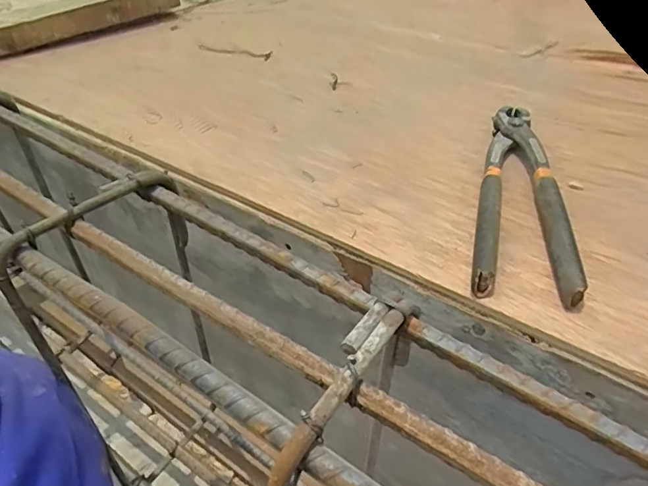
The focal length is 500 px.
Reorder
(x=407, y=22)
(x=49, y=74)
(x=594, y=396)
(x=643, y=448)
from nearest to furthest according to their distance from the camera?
(x=643, y=448)
(x=594, y=396)
(x=49, y=74)
(x=407, y=22)

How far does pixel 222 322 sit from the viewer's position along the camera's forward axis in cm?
23.9

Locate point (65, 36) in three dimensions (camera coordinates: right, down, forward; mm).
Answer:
(-327, -261, 634)

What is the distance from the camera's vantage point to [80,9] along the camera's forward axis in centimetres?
63.0

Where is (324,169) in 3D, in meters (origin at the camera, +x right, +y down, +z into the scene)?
(0.000, -0.057, 0.393)

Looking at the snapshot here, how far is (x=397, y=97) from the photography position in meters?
0.506

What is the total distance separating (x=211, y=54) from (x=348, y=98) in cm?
19.9

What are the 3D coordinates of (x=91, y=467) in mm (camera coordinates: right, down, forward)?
(-148, 143, 319)

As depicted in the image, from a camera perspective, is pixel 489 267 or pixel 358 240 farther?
pixel 358 240

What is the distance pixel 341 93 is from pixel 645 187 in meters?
0.283

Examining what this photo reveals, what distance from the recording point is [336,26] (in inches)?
26.98

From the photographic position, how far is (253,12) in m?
0.769

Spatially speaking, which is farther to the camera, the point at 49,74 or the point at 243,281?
the point at 49,74

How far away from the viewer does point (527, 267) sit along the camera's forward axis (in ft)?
1.000

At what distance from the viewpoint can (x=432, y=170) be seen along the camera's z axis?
1.286 feet

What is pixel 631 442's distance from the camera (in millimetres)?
203

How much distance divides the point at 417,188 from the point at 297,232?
0.324ft

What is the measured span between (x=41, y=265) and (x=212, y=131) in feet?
0.712

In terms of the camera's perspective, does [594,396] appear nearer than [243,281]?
Yes

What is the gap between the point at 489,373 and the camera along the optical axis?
8.92 inches

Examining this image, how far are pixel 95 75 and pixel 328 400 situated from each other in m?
0.515

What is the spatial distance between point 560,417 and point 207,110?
0.389 metres

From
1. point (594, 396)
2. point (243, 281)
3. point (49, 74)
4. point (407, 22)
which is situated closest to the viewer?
point (594, 396)
